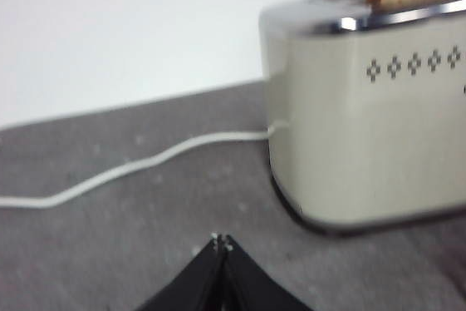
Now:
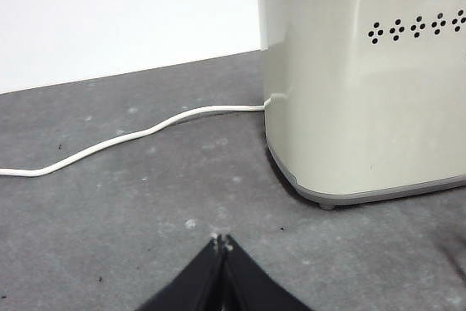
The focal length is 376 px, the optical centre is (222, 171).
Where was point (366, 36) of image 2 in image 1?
[365, 71]
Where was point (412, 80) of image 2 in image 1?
[410, 110]
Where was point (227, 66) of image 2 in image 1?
[231, 96]
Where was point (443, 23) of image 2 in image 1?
[438, 60]
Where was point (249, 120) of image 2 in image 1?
[254, 149]
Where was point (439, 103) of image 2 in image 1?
[438, 132]
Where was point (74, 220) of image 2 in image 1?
[82, 250]
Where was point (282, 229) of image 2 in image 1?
[287, 256]
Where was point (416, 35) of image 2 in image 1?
[413, 70]
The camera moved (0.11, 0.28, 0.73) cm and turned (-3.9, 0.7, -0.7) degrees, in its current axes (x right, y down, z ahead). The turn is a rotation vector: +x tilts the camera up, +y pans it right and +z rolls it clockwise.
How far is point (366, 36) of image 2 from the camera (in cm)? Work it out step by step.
Same point in image 1: (365, 71)
Lens distortion: small
With the camera's turn undone = (365, 71) rotated by (3.9, -0.7, 0.7) degrees = (364, 45)
Shift in y = 45 - 36 = 9 px, too small to triangulate
Estimated depth ≈ 22.9 cm
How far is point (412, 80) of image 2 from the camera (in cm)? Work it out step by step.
Same point in image 1: (410, 110)
Lens distortion: small
With the camera's turn undone = (410, 110) rotated by (3.9, -0.7, 0.7) degrees = (408, 86)
Shift in y = 86 - 80 = 6 px, too small to triangulate
Estimated depth ≈ 24.6 cm
